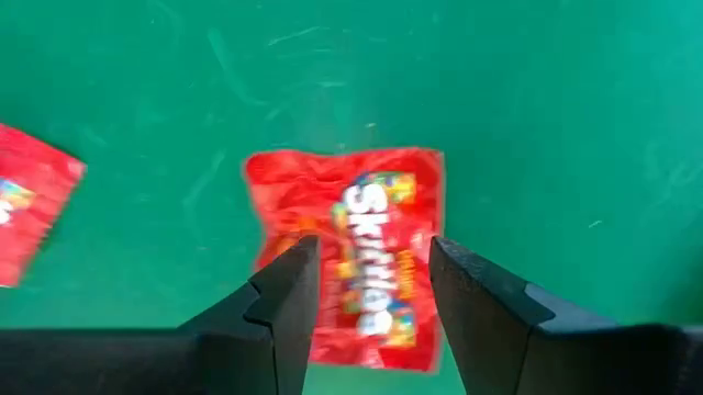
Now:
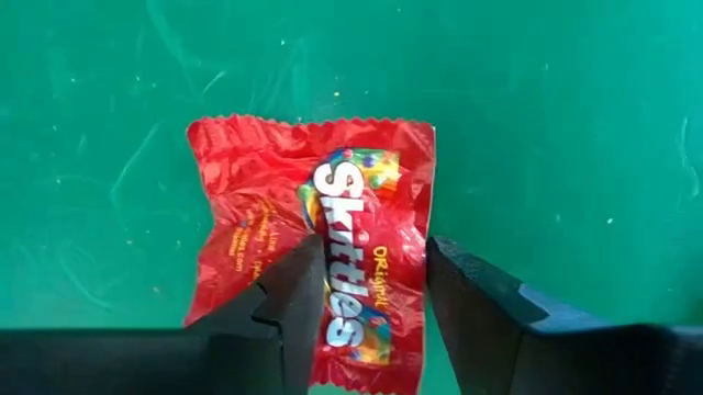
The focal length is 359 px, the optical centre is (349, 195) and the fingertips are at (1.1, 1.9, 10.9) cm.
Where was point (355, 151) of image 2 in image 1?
[378, 175]
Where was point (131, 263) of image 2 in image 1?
[203, 265]
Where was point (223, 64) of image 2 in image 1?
[278, 104]
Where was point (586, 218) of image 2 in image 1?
[576, 222]
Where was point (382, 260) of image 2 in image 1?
[409, 260]
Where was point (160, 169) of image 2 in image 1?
[226, 186]
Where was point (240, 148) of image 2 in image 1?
[286, 176]
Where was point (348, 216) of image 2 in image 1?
[376, 227]
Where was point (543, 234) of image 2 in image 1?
[540, 236]
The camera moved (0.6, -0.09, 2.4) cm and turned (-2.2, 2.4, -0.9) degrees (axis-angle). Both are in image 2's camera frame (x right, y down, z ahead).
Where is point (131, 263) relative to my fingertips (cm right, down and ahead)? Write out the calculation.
Match in image 1: (203, 265)
Lens distortion: small
Without the rotation = (203, 265) rotated by (2.2, -2.4, 0.9) degrees = (185, 249)
Parallax in x = 185 - 131 = 54 px
Pixels from centre = 185 - 349 = -164 px
Depth = (focal length * move right - pixels from centre * move ahead) / parallax = (359 * 0.6 - (-164) * 2.4) / 54 = (215.4 - (-393.6)) / 54 = 609 / 54 = 11.3 cm
Right of the camera ≈ -7.0 cm
Down from the camera ≈ 2.2 cm
Offset = (right, down, depth) - fingertips = (-7.0, 2.2, 11.3) - (1.1, 1.9, 10.9) = (-8.1, 0.3, 0.4) cm
Would closing now pinch that exact spot? no
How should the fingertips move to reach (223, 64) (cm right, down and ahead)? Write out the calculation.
Match in image 1: (278, 104)
Lens distortion: small
Without the rotation = (278, 104) rotated by (2.2, -2.4, 0.9) degrees = (263, 87)
Parallax in x = 263 - 223 = 40 px
Pixels from centre = 263 - 349 = -86 px
Depth = (focal length * move right - pixels from centre * move ahead) / parallax = (359 * 0.6 - (-86) * 2.4) / 40 = (215.4 - (-206.4)) / 40 = 421.8 / 40 = 10.5 cm
Right of the camera = (x - centre x) * depth / focal length = (223 - 349) * 10.5 / 359 = -3.7 cm
Down from the camera = (y - centre y) * depth / focal length = (64 - 195) * 10.5 / 359 = -3.8 cm
Offset = (right, down, depth) - fingertips = (-3.7, -3.8, 10.5) - (1.1, 1.9, 10.9) = (-4.8, -5.7, -0.4) cm
Would closing now pinch that exact spot? no
